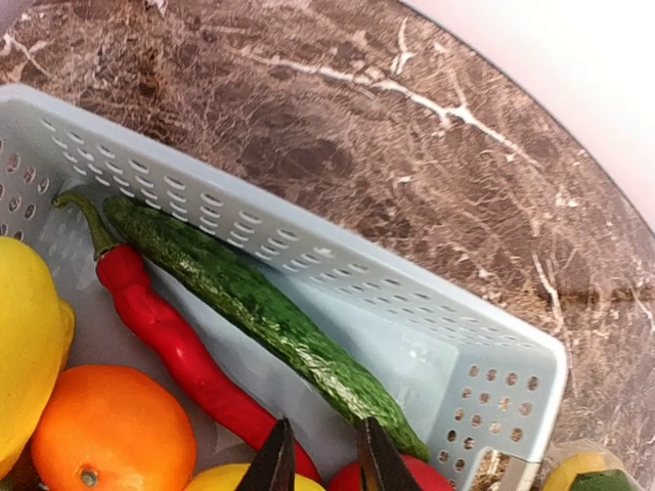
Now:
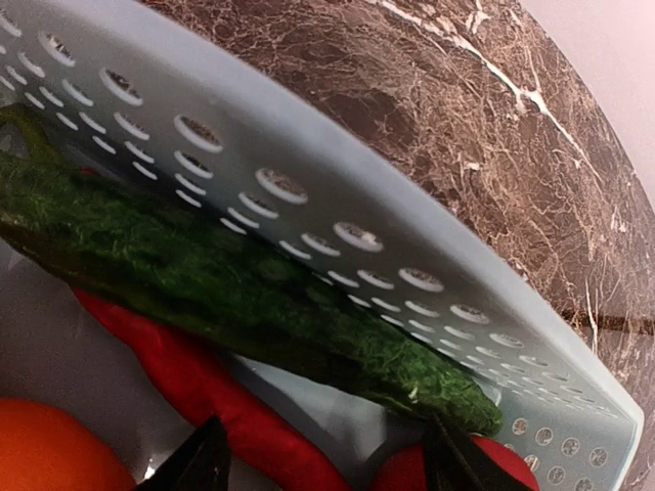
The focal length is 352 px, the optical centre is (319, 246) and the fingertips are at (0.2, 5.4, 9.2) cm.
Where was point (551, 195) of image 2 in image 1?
[482, 189]
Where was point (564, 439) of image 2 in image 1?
[506, 374]
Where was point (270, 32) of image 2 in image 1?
[243, 112]
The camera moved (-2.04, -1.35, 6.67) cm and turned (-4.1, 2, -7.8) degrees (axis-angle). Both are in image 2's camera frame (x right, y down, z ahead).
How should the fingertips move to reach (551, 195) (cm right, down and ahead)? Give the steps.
Match in image 1: (482, 189)
Lens distortion: too large to triangulate
Depth by eye ~ 18.7 cm
Right of the camera ~ 14.7 cm
Down from the camera ~ -3.2 cm
From the fingertips = (right, down, depth) - fingertips = (14.7, -3.2, 18.7) - (0.2, 5.4, 9.2) = (14.5, -8.6, 9.5) cm
Between the fingers? no
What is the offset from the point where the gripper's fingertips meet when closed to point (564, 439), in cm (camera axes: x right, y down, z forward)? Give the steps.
Match in image 1: (506, 374)
Lens distortion: too large to triangulate
Depth by eye ~ 11.2 cm
Right of the camera ~ 10.8 cm
Down from the camera ~ 8.5 cm
From the fingertips = (right, down, depth) - fingertips = (10.8, 8.5, 11.2) - (0.2, 5.4, 9.2) = (10.6, 3.1, 2.0) cm
Between the fingers? no
